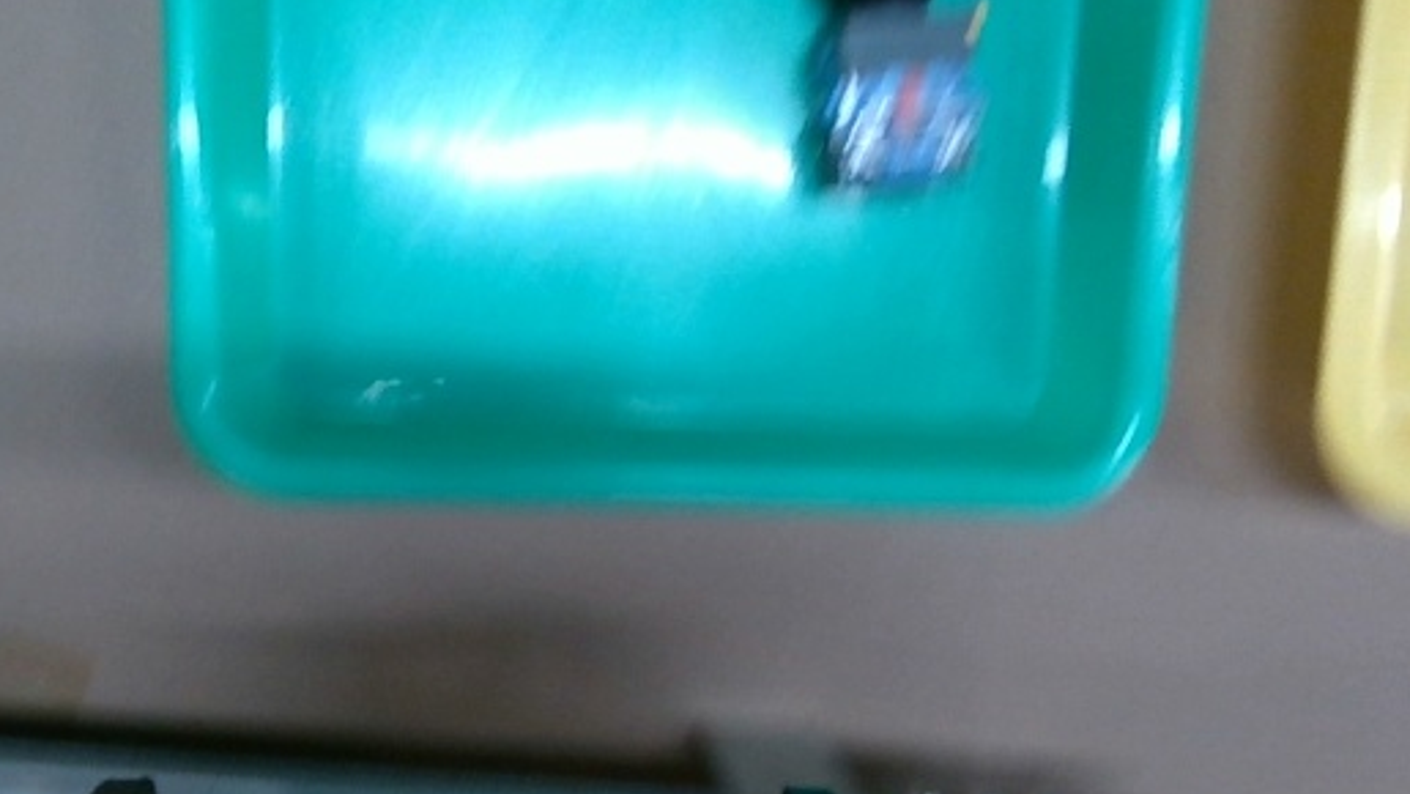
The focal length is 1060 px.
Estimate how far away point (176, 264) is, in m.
0.262
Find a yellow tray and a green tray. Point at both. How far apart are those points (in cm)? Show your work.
Yellow tray: at (1373, 308), depth: about 26.5 cm
Green tray: at (502, 247), depth: about 28.5 cm
Offset across the image: about 22.2 cm
Depth offset = 28.5 - 26.5 = 2.0 cm
Distance = sqrt(offset across the image^2 + depth offset^2) = sqrt(22.2^2 + 2.0^2) = 22.3 cm
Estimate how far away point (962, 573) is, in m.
0.300
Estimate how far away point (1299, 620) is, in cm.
30.3
